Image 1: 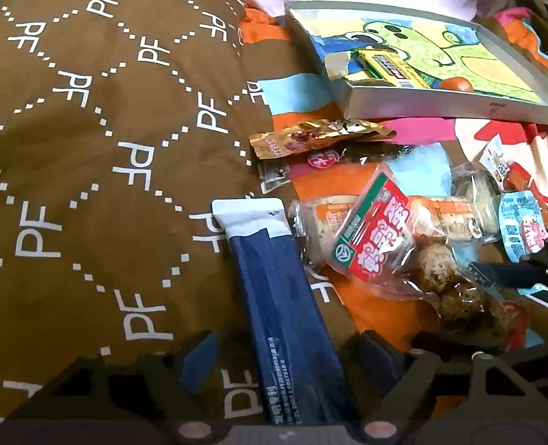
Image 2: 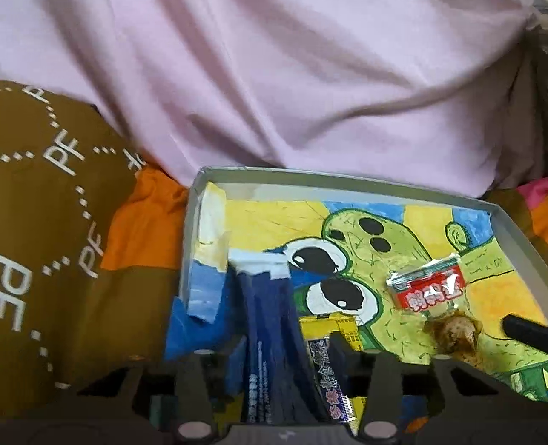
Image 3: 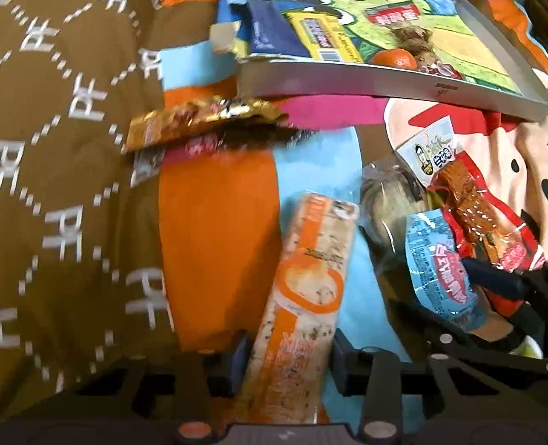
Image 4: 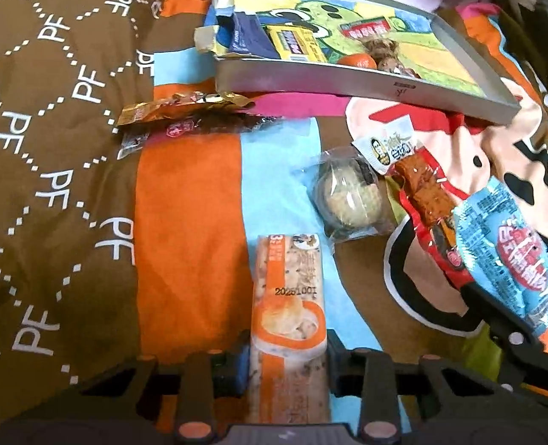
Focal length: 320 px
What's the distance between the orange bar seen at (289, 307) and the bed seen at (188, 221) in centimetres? About 9.1 cm, straight-line.
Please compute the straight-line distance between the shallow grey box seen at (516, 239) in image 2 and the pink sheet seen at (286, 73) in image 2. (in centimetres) Looks like 30.9 cm.
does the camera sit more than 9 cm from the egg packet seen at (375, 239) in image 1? yep
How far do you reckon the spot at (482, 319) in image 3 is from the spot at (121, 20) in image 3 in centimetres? About 34.6 cm apart.
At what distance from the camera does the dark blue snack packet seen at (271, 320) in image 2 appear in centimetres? Estimated at 13.4 cm.
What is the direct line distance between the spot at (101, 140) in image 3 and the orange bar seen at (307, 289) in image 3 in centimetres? It comes to 16.7 cm.
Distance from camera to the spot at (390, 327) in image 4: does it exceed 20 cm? nope
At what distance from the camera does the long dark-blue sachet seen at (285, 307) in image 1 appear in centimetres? I'd say 13.6 cm.
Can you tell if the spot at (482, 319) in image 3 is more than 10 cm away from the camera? yep
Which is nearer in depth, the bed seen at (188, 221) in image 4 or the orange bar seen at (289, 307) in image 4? The orange bar is in front.
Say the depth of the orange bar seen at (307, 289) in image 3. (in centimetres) 13.9 cm or so.
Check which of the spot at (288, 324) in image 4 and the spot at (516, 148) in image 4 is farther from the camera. It's the spot at (516, 148) in image 4.
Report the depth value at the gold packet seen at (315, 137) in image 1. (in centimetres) Approximately 22.7 cm.
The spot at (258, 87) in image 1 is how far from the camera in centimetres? About 27.6 cm.
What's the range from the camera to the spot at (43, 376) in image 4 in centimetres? It's 10.4 cm away.
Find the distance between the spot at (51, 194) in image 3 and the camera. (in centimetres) Around 15.8 cm.
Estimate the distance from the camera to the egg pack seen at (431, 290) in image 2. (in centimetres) Maybe 21.6 cm.
